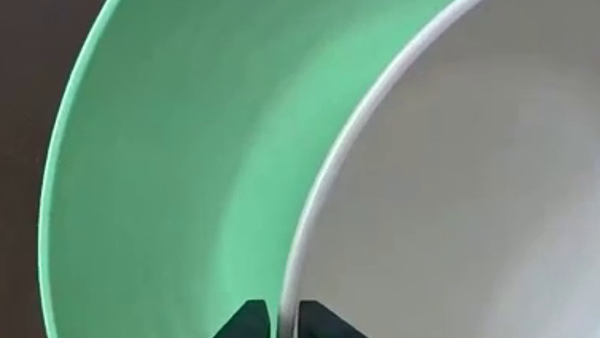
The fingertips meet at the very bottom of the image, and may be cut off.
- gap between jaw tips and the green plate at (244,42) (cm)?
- 8.7 centimetres.
